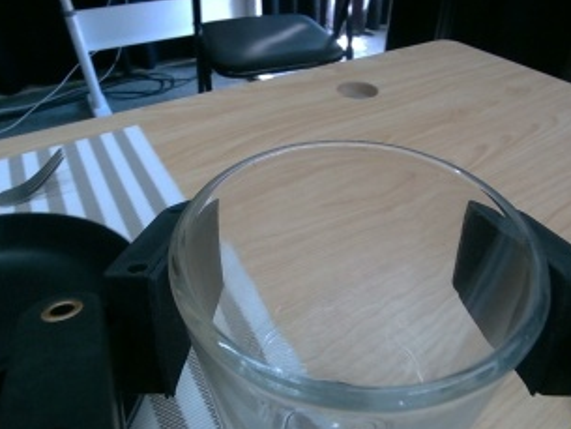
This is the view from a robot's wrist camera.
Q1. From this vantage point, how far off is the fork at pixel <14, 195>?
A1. The camera is 32 cm from the fork at pixel <14, 195>.

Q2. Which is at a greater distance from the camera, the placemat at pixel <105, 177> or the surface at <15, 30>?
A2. The surface at <15, 30> lies farther out.

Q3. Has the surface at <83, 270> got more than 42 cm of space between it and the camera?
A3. No

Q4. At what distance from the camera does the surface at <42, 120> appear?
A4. Approximately 156 cm.

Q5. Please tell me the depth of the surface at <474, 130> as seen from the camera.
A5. Roughly 40 cm.

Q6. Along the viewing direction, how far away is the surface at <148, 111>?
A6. 44 cm, roughly.

